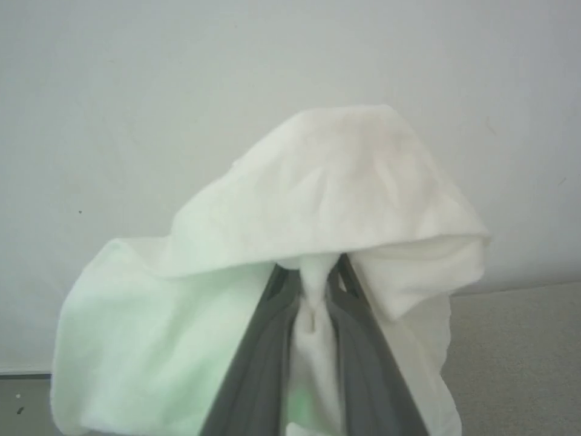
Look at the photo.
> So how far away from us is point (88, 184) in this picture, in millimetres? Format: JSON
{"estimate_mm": 525}
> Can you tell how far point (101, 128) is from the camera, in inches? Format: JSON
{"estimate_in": 17.7}
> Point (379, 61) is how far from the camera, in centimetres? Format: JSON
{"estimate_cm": 32.3}
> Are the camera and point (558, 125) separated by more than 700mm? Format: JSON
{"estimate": false}
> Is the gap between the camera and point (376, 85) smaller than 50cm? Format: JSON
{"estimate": true}
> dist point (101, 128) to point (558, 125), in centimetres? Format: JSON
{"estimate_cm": 61.1}
